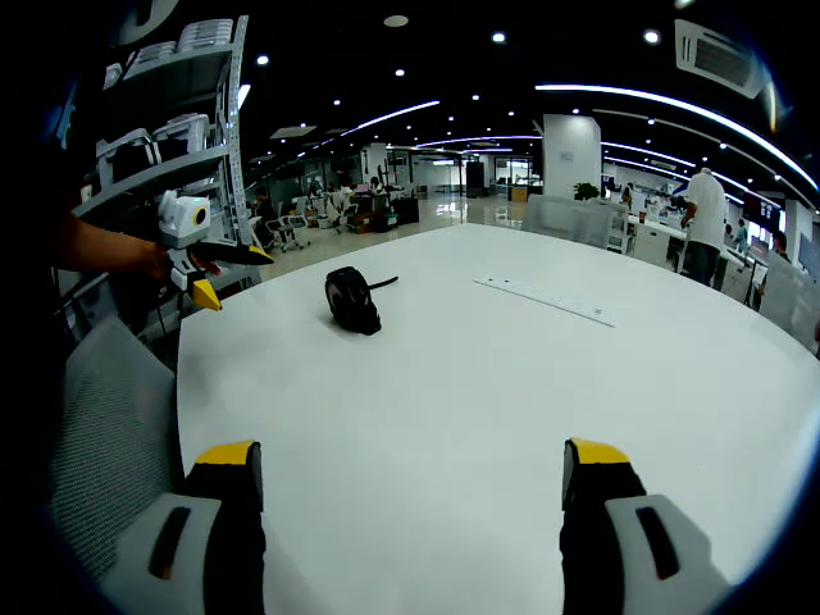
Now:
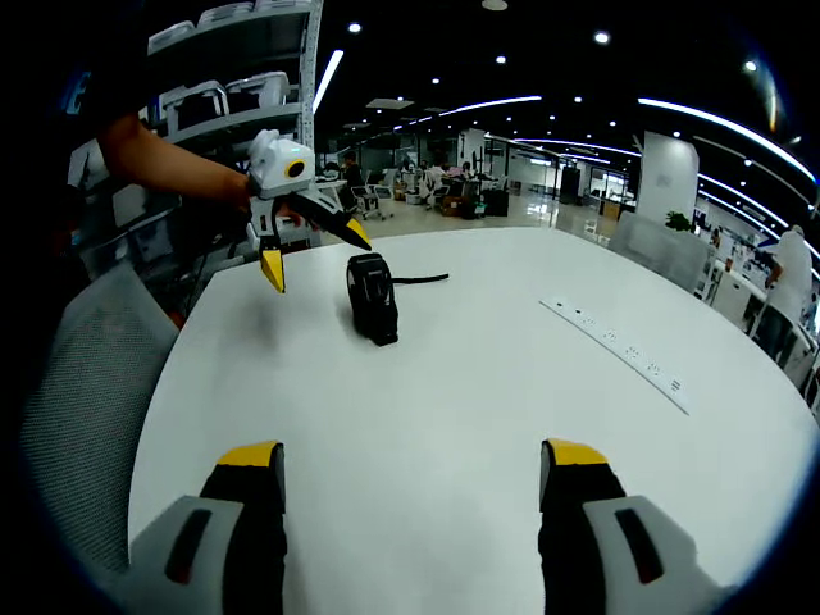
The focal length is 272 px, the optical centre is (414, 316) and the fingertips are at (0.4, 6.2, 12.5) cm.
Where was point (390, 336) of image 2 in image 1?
[376, 326]
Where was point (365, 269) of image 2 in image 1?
[347, 279]
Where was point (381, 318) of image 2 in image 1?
[365, 314]
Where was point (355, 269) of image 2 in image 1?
[337, 281]
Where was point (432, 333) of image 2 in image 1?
[404, 320]
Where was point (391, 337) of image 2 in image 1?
[377, 327]
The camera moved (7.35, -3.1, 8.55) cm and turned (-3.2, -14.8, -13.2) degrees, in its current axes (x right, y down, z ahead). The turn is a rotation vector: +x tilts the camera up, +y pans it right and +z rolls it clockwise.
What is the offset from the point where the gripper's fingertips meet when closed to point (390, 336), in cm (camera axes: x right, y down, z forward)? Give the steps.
Same point in image 1: (376, 326)
Lens distortion: small
Without the rotation = (376, 326) rotated by (3.2, 14.8, 13.2) degrees = (447, 310)
Parallax in x = 447 - 390 = 57 px
Pixels from centre = 447 - 414 = 33 px
Depth = (focal length * move right - pixels from centre * move ahead) / parallax = (272 * 7.35 - 33 * 8.55) / 57 = (1999.2 - 282.15) / 57 = 1717.05 / 57 = 30.1 cm
Right of the camera = (x - centre x) * depth / focal length = (390 - 414) * 30.1 / 272 = -2.7 cm
Down from the camera = (y - centre y) * depth / focal length = (336 - 316) * 30.1 / 272 = 2.2 cm
Offset = (right, down, depth) - fingertips = (-2.7, 2.2, 30.1) - (0.4, 6.2, 12.5) = (-3.1, -4.0, 17.6) cm
Between the fingers? no
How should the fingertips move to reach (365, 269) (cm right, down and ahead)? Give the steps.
Same point in image 1: (347, 279)
Lens distortion: small
Without the rotation = (347, 279) rotated by (3.2, 14.8, 13.2) degrees = (429, 258)
Parallax in x = 429 - 365 = 64 px
Pixels from centre = 429 - 414 = 15 px
Depth = (focal length * move right - pixels from centre * move ahead) / parallax = (272 * 7.35 - 15 * 8.55) / 64 = (1999.2 - 128.25) / 64 = 1870.95 / 64 = 29.2 cm
Right of the camera = (x - centre x) * depth / focal length = (365 - 414) * 29.2 / 272 = -5.3 cm
Down from the camera = (y - centre y) * depth / focal length = (269 - 316) * 29.2 / 272 = -5.0 cm
Offset = (right, down, depth) - fingertips = (-5.3, -5.0, 29.2) - (0.4, 6.2, 12.5) = (-5.7, -11.2, 16.7) cm
Between the fingers? no
